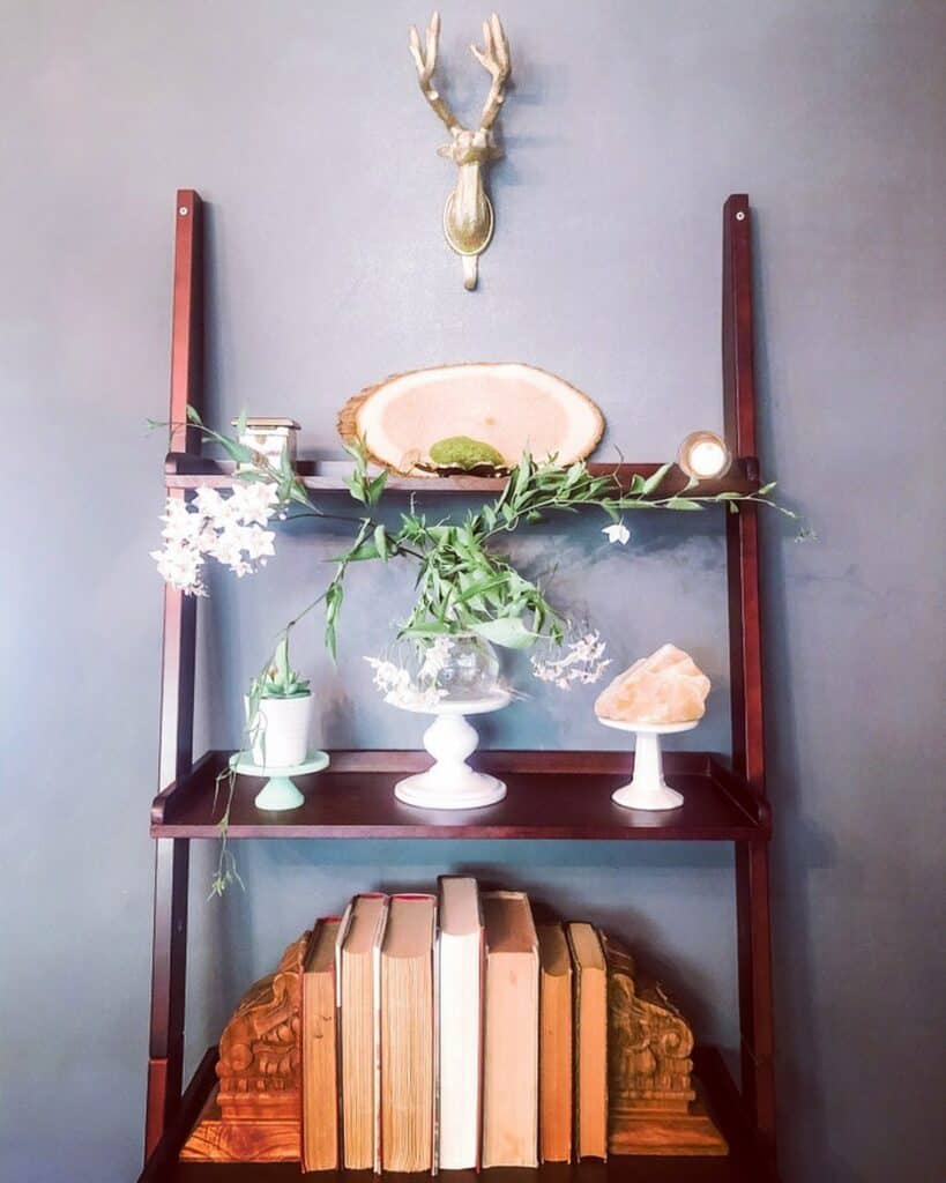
Width-wise, the white pedestal stand near column 453, row 760 comes in at 0.10 m.
Physically, the carved wooden bookend near column 257, row 1074 is about 0.21 m in length.
The span of the deer antler near column 429, row 71 along its longest direction is 0.11 m.
End to end, the hardcover book near column 460, row 1022 spans about 0.25 m.
The estimated length of the pink salt rock is 0.10 m.
